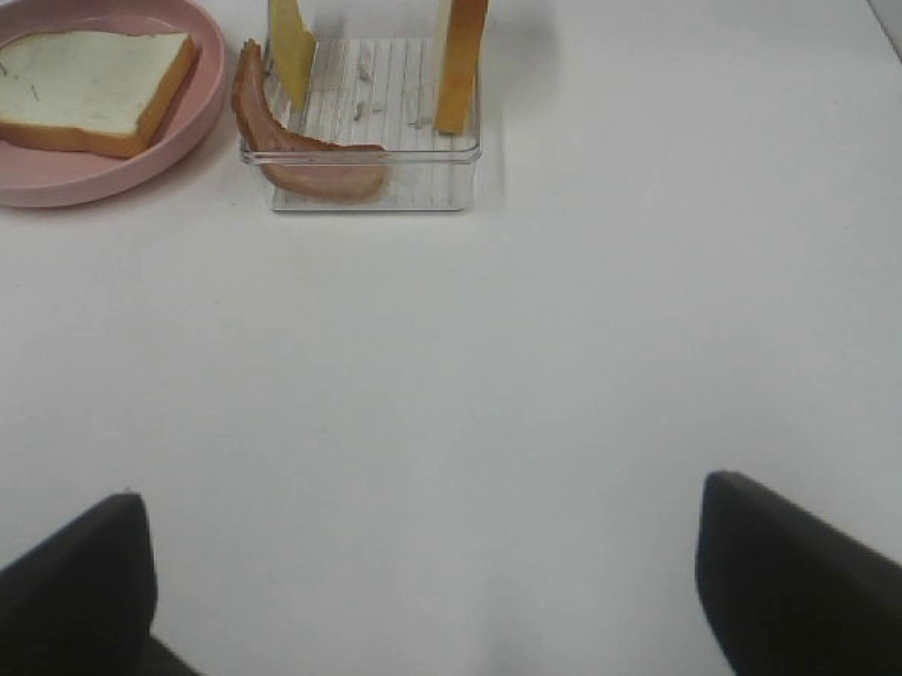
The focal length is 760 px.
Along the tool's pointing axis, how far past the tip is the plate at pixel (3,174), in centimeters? 37.1 centimeters along the approach axis.
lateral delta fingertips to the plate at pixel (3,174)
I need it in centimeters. Best guess: 23.9 centimeters to the left.
